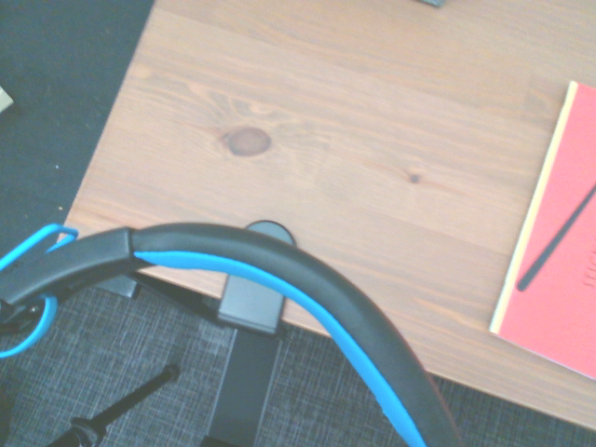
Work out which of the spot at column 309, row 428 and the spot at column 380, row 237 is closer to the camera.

spot at column 380, row 237

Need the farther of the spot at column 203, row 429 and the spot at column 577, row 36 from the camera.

spot at column 203, row 429

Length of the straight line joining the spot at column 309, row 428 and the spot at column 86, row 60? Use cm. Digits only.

81.6

